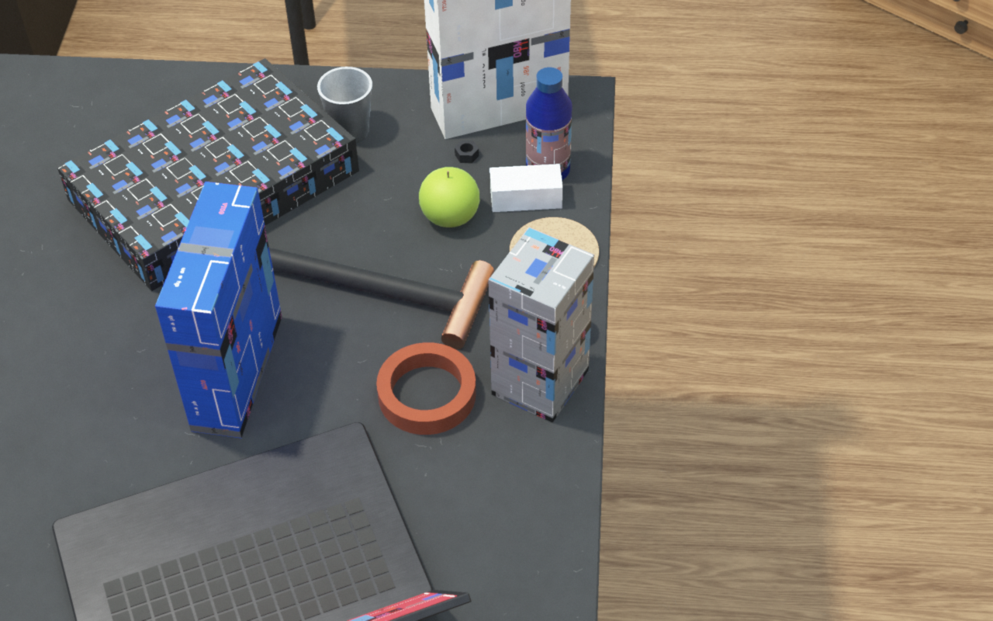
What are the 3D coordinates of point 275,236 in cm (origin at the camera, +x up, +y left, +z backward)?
(8.7, 26.0, -182.3)

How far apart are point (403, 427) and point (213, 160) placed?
42.4 cm

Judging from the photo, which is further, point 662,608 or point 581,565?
point 662,608

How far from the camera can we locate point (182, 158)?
5.996ft

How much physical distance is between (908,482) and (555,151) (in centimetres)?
106.0

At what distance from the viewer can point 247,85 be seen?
6.256 feet

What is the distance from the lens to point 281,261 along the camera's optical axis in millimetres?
1767

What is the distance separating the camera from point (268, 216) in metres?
1.83

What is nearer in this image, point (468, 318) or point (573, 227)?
point (468, 318)

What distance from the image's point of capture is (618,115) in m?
3.13

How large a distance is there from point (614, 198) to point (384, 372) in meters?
1.39

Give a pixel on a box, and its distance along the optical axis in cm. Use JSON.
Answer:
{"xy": [220, 309], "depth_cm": 150.9}

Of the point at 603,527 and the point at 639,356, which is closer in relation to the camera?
the point at 603,527

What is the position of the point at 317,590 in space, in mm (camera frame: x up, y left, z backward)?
(-271, 173, -1508)

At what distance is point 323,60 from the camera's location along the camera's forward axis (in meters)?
3.25

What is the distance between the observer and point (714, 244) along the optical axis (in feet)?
9.52

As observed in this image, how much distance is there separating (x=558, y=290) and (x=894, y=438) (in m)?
1.28

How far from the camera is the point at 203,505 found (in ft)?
5.16
